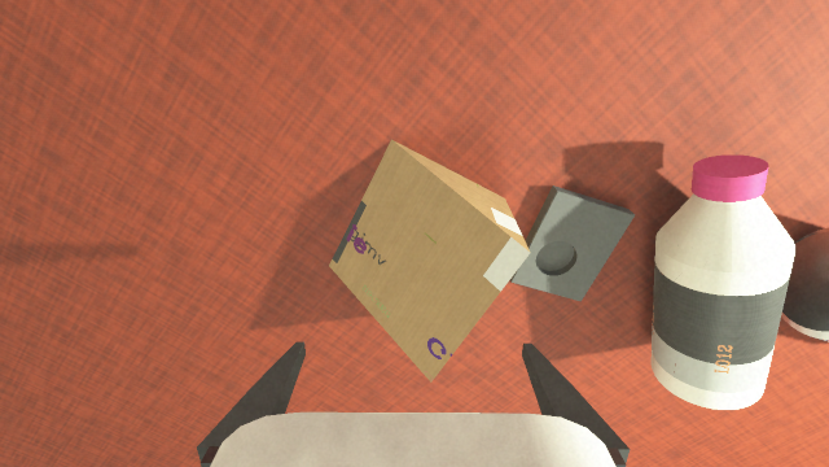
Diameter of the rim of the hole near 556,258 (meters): 0.026m
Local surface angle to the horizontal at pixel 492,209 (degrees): 90 deg
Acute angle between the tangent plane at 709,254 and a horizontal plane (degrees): 51 deg
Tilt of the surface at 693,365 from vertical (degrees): 46 deg
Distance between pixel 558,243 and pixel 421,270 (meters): 0.094m
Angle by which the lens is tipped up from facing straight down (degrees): 28 deg
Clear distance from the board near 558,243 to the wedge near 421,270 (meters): 0.024m
